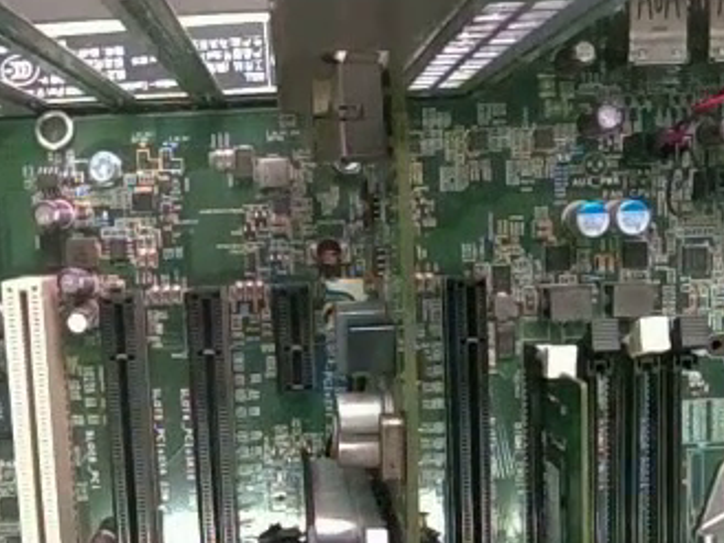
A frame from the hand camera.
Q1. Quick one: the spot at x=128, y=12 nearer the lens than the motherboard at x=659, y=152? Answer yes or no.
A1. Yes

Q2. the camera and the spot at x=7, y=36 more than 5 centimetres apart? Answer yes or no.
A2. Yes

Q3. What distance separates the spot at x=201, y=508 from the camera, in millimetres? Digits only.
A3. 209

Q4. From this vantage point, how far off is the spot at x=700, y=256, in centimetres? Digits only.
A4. 21.6

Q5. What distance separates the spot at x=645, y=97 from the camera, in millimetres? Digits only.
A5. 212

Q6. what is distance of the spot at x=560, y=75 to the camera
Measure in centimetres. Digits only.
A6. 21.1

